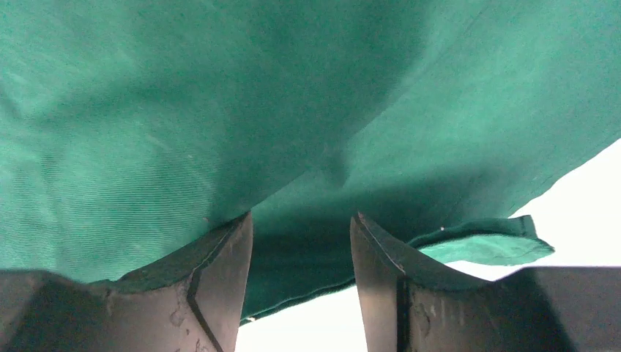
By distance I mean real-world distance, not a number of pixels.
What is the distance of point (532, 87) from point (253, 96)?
120 millimetres

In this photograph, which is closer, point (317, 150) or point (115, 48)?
point (115, 48)

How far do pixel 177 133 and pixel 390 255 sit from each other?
78mm

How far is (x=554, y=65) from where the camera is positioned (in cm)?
12.9

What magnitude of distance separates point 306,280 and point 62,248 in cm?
11.1

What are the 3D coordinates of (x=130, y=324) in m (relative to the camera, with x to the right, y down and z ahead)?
(-0.029, 0.023, 0.051)

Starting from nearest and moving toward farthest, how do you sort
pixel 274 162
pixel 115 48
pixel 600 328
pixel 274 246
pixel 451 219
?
pixel 600 328 < pixel 115 48 < pixel 274 162 < pixel 274 246 < pixel 451 219

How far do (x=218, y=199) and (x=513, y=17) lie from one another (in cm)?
12.4

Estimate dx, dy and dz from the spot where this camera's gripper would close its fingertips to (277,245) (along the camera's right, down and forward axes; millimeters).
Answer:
(-12, 17, 20)

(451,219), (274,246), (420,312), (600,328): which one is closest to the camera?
(600,328)

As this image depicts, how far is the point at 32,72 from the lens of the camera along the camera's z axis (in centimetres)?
9.3

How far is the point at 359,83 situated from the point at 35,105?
10.6 centimetres

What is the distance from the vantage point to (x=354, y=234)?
132 mm

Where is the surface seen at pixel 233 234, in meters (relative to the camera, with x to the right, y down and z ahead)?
(-0.025, 0.019, 0.110)

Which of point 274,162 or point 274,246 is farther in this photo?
point 274,246

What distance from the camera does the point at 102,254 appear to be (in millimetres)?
129

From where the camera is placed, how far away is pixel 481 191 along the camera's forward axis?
0.605 feet

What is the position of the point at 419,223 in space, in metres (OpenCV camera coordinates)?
(0.066, 0.025, 0.185)

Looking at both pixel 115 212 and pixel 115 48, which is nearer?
pixel 115 48

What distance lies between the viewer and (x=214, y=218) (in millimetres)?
127

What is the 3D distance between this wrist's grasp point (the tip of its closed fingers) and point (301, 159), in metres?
0.04

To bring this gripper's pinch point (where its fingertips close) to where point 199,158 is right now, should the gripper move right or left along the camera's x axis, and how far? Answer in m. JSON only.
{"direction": "left", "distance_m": 0.035}

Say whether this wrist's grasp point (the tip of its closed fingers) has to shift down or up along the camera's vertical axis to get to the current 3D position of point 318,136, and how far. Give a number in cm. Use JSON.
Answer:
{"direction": "up", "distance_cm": 3.4}

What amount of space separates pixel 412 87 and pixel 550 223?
17.4cm

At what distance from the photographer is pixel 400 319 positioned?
0.07m

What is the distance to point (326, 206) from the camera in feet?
0.53

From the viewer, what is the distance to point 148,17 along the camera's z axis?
0.09 metres
